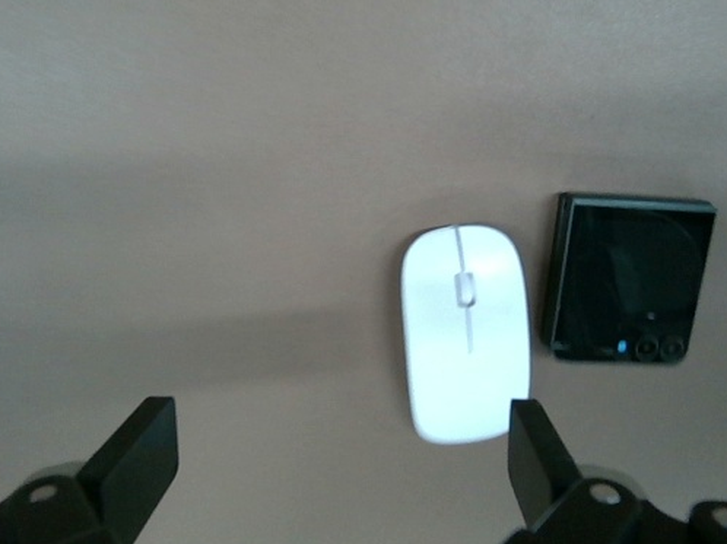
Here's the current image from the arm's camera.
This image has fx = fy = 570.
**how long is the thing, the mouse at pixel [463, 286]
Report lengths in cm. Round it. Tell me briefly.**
The estimate for the length of the mouse at pixel [463, 286] is 11 cm.

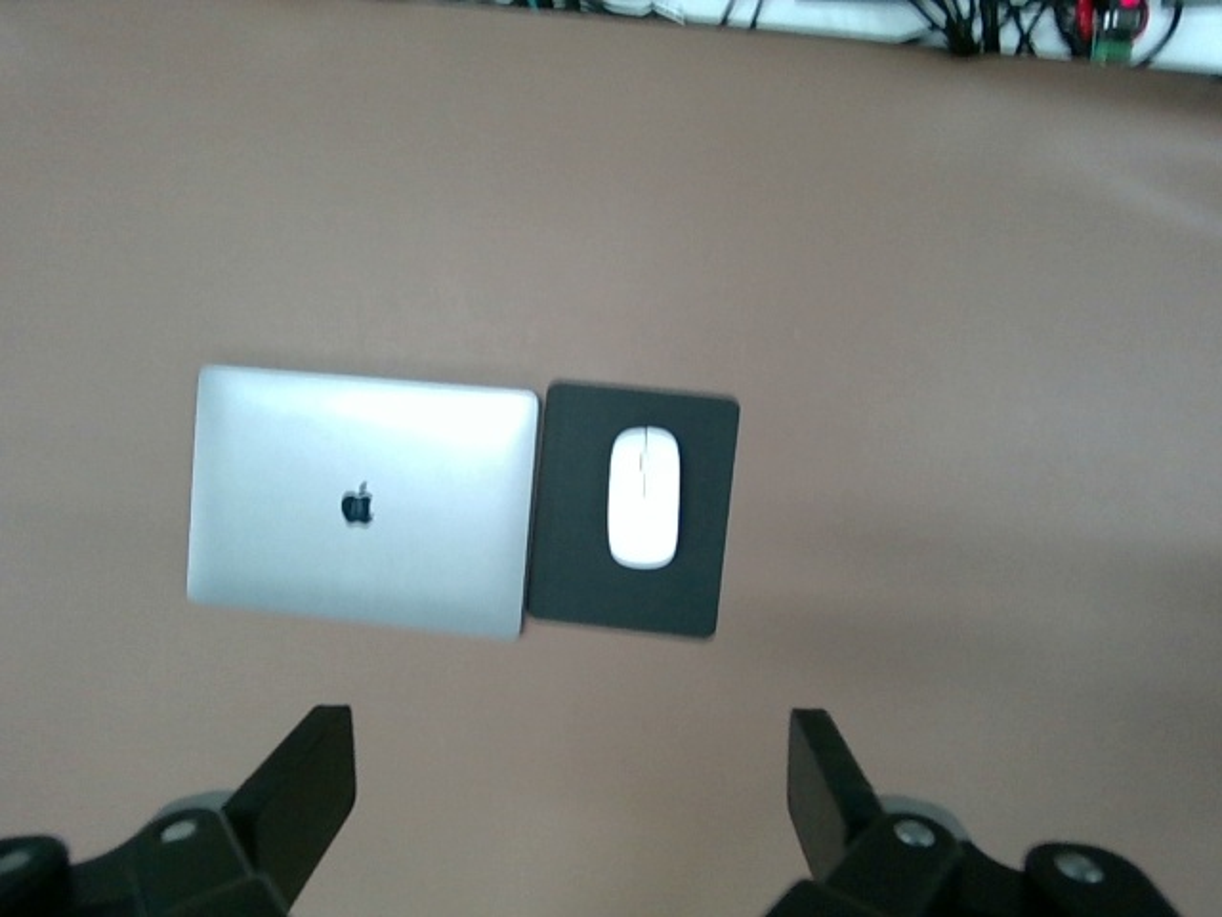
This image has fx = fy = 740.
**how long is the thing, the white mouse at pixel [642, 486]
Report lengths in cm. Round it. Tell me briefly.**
The estimate for the length of the white mouse at pixel [642, 486] is 12 cm.

